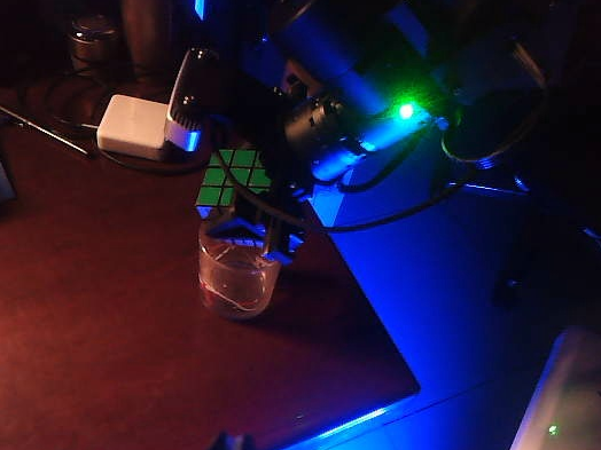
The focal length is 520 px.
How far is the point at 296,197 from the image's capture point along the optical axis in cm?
36.7

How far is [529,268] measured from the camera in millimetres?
1694

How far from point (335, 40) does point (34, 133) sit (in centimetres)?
49.0

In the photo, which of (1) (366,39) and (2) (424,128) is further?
(2) (424,128)

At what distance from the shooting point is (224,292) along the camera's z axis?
1.575 feet

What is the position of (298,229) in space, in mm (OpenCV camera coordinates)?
(-1, 3, 356)

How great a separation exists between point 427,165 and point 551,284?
0.598 meters

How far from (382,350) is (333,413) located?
0.280 ft

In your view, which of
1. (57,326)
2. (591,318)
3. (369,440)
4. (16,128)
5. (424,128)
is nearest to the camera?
(424,128)

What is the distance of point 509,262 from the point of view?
5.449ft

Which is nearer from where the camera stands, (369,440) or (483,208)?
(369,440)

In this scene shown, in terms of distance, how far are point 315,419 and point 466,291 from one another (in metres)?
1.266

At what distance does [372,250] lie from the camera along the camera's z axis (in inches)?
65.52

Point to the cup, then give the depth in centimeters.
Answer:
(237, 277), 45.8 centimeters

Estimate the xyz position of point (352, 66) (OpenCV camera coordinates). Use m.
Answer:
(0.028, -0.085, 0.283)

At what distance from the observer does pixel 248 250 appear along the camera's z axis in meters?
0.440

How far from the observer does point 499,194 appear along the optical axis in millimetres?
1947

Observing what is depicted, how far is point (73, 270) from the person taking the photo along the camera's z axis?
0.516 m
